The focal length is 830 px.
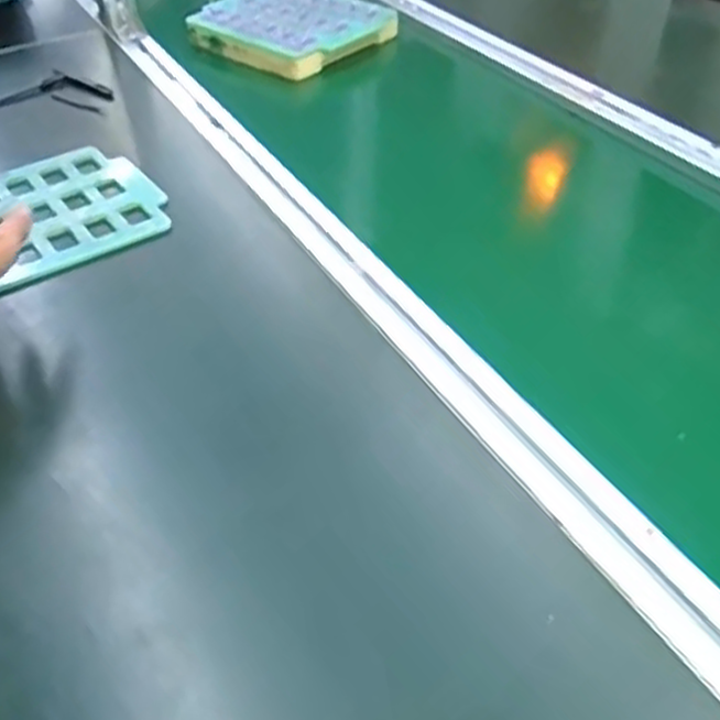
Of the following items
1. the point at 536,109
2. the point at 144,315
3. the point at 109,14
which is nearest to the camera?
the point at 144,315

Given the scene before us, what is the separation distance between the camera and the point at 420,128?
1774 mm

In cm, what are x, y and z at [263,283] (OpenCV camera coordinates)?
(-7.4, -5.8, 63.0)

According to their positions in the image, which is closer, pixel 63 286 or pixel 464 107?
pixel 63 286

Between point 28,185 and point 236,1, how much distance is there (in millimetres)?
432

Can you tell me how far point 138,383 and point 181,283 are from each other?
0.087 metres

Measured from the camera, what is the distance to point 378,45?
995 mm

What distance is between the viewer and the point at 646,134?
30.76 inches

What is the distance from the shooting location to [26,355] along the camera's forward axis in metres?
0.583

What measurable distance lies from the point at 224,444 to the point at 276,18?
0.629 meters

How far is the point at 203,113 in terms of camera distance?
85.1cm

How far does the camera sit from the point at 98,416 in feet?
1.892

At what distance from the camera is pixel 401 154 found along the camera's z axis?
1831 mm

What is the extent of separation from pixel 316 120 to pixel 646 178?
480mm

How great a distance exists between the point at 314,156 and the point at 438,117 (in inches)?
28.59

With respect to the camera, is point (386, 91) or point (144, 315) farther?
point (386, 91)

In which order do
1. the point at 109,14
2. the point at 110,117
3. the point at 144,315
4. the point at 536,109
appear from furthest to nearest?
the point at 536,109 > the point at 109,14 > the point at 110,117 > the point at 144,315

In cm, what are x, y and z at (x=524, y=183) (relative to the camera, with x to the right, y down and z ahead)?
(33.9, -36.5, 172.2)

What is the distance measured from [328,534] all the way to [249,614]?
7.3 cm

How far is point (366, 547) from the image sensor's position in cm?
55.4

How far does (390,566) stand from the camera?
1.794 ft

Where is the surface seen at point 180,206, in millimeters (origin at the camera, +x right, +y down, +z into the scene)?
(-155, -132, 702)
